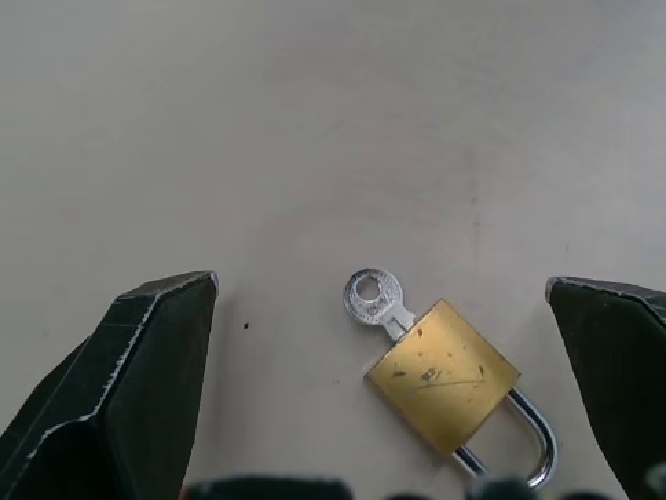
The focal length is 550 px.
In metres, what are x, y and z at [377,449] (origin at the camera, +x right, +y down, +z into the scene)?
(0.009, 0.039, 0.104)

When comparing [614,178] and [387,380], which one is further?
[614,178]

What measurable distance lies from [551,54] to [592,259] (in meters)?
0.056

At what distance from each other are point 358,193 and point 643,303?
0.067 metres

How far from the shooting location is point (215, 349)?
0.112 meters

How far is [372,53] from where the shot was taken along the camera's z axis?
13.8 centimetres

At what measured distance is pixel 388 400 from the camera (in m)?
0.107

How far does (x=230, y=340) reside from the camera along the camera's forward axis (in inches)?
4.43

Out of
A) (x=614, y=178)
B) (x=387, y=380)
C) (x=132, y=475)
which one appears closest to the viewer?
(x=132, y=475)

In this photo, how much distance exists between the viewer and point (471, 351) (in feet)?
0.342

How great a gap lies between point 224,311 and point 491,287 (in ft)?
0.188

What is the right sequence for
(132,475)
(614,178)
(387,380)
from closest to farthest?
(132,475)
(387,380)
(614,178)

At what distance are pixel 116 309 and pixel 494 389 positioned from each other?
0.226 ft

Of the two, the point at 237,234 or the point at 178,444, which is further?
the point at 237,234

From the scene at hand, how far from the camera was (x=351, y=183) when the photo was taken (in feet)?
0.410

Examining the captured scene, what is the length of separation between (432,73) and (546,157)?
35mm

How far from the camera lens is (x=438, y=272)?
117mm

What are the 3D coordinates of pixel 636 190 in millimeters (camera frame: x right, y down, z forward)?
(71, -14, 124)

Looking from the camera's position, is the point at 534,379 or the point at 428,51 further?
the point at 428,51

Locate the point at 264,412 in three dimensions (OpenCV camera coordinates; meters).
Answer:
(-0.013, 0.032, 0.108)

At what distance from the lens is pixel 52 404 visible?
5.9cm

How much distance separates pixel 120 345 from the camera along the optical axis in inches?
2.61

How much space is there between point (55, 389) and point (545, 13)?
0.467 ft
